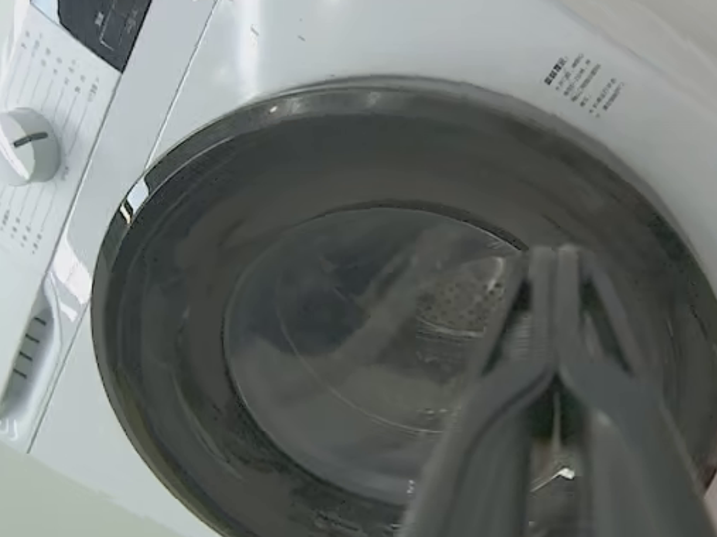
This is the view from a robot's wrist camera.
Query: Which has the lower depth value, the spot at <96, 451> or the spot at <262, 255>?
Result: the spot at <262, 255>
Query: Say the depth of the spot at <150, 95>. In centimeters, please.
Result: 53.2 centimetres
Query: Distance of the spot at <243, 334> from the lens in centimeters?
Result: 61.9 centimetres
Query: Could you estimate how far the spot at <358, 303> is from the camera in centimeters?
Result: 58.9 centimetres
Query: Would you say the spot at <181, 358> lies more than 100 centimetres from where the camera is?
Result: no
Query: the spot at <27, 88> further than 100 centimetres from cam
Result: no
